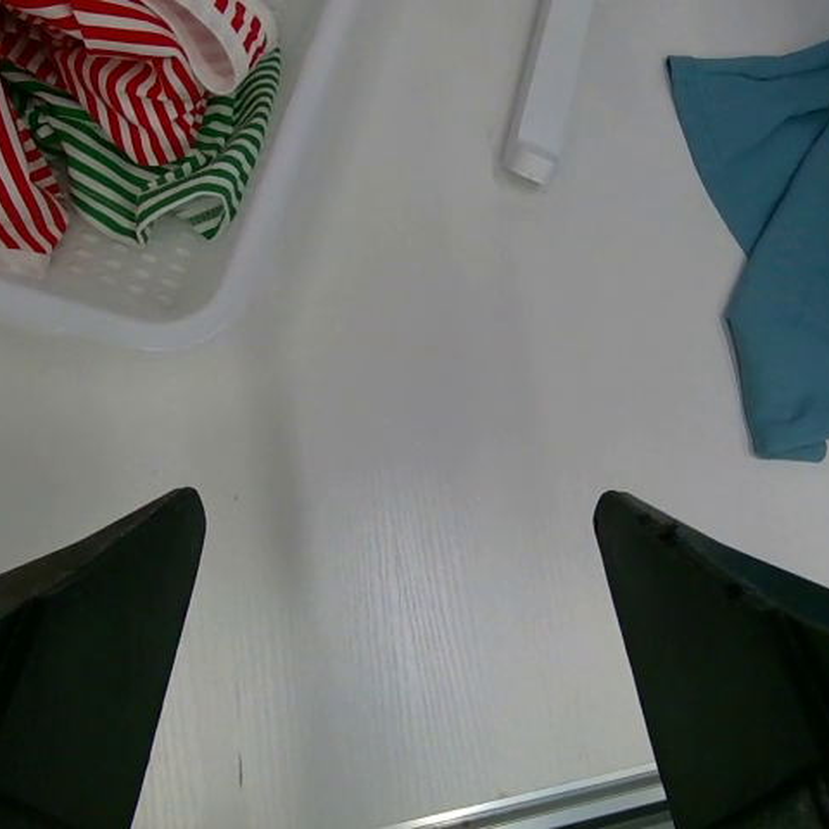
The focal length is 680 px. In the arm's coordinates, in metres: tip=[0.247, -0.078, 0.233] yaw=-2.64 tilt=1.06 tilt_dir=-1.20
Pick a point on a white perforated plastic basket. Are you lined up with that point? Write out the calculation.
White perforated plastic basket: at (159, 297)
Where the gripper would land if lowered straight down: (317, 526)
Gap right in the picture ≈ -0.089 m
Gap up in the picture ≈ 0.121 m
Picture right, in the arm's axes = (cos(yaw), sin(yaw)) = (cos(-2.64), sin(-2.64)) = (-0.877, -0.481)
Picture up, in the arm's axes = (-sin(yaw), cos(yaw)) = (0.481, -0.877)
Move = gap right * picture right + gap up * picture up = -0.089 * (-0.877, -0.481) + 0.121 * (0.481, -0.877) = (0.136, -0.063) m
Goal = tip + move = (0.247, -0.078) + (0.136, -0.063) = (0.383, -0.141) m
Length of the move = sqrt(0.136^2 + (-0.063)^2) = 0.150 m
Lined up (within 0.02 m)? 0.150 >= 0.02, so no
